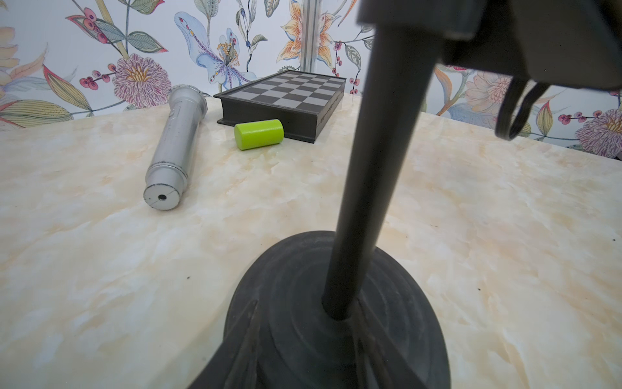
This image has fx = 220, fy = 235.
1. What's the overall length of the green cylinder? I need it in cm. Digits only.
6.0
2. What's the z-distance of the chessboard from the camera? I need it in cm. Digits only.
35.7
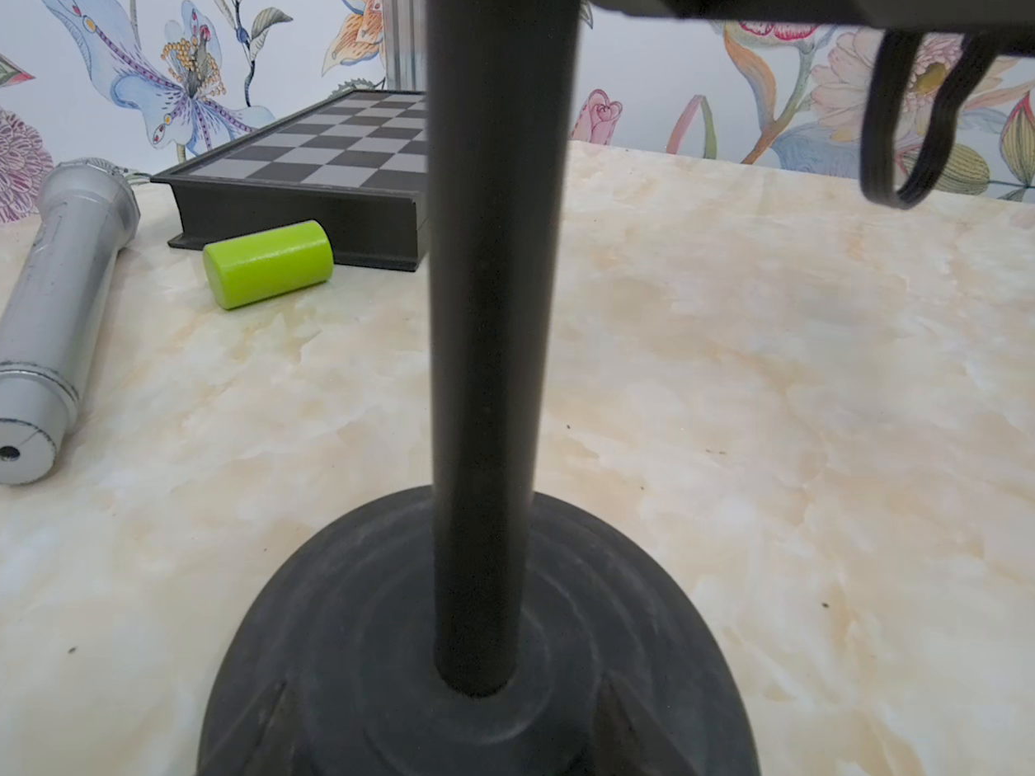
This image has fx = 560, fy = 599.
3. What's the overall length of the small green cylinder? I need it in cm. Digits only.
6.1
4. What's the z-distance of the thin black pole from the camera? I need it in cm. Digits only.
4.7
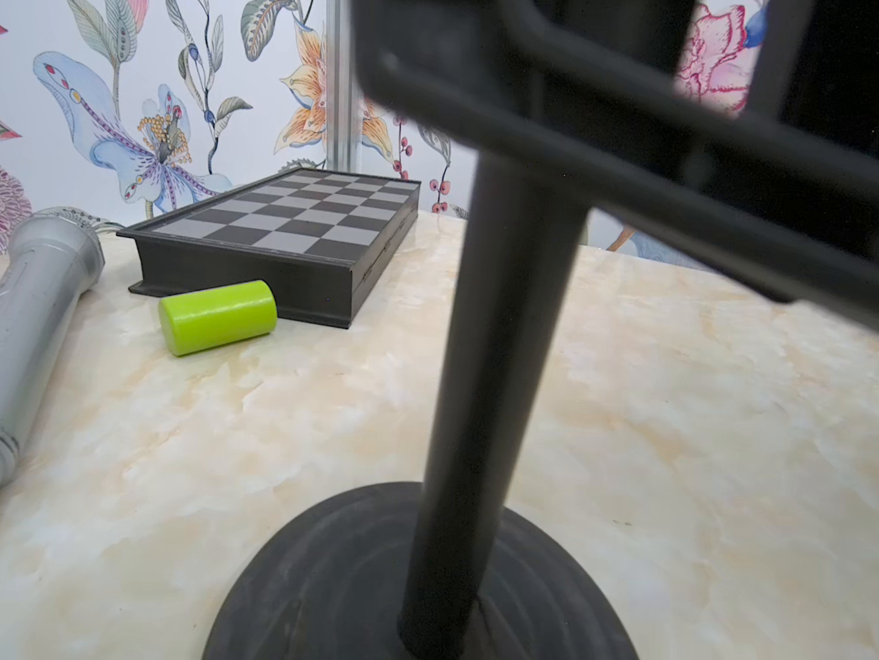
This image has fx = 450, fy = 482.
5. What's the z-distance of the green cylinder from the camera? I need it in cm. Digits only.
24.0
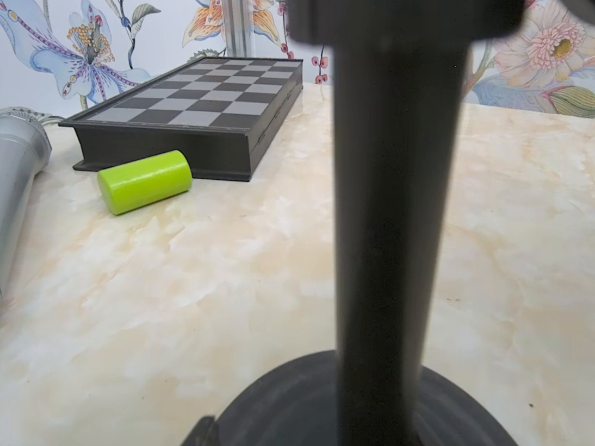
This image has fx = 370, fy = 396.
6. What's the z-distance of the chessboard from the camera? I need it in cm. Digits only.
33.4
